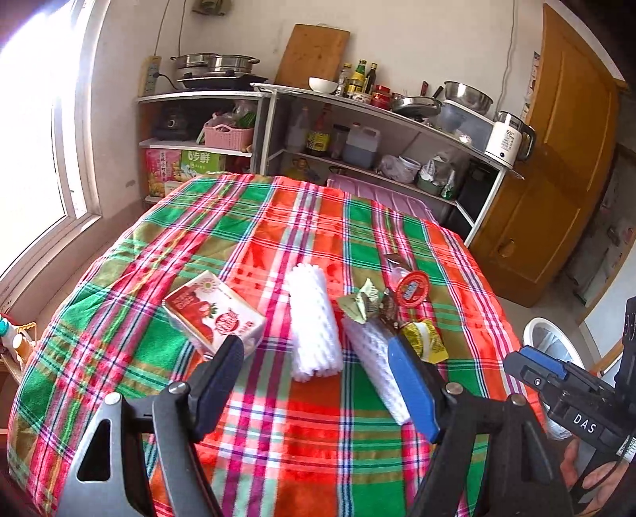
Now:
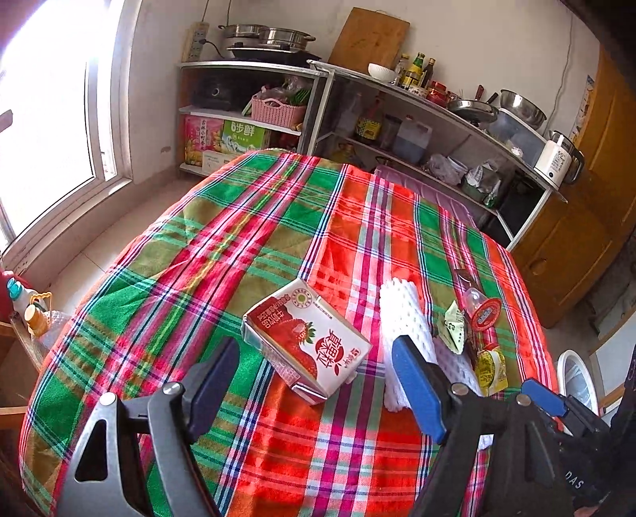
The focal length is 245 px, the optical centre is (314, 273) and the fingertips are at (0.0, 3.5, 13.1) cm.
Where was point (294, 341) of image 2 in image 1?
[198, 317]
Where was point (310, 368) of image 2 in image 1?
[208, 336]
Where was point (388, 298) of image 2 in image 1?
[295, 283]
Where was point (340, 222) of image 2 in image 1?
[265, 227]
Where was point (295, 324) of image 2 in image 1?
[202, 305]
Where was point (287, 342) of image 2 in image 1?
[193, 318]
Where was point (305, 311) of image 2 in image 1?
[210, 295]
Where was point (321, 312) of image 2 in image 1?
[223, 295]
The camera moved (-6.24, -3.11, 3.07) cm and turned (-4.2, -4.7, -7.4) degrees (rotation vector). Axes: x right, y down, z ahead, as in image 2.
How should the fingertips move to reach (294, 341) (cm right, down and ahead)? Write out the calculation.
Match in image 1: (198, 317)
Lens distortion: too large to triangulate
Depth by eye ~ 14.3 cm
Right of the camera = (x - centre x) * depth / focal length = (294 - 314) * 14.3 / 245 = -1.2 cm
Down from the camera = (y - centre y) * depth / focal length = (341 - 273) * 14.3 / 245 = 4.0 cm
Offset = (right, down, depth) - fingertips = (-1.2, 4.0, 14.3) - (0.0, 3.5, 13.1) = (-1.2, 0.5, 1.2) cm
Between the fingers? maybe
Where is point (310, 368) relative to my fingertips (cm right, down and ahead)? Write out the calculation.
Match in image 1: (208, 336)
Lens distortion: too large to triangulate
Depth by eye ~ 13.2 cm
Right of the camera ~ -0.2 cm
Down from the camera ~ 5.4 cm
Offset = (right, down, depth) - fingertips = (-0.2, 5.4, 13.2) - (0.0, 3.5, 13.1) = (-0.2, 1.9, 0.1) cm
Between the fingers? no
